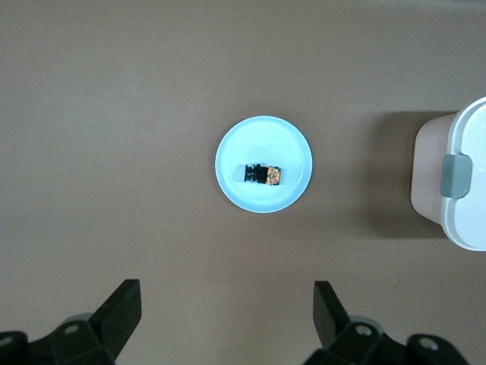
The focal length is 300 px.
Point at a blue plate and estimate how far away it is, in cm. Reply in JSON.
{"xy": [263, 140], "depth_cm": 57.3}
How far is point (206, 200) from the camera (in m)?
0.592
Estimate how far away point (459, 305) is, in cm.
63.7
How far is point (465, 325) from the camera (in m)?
0.644
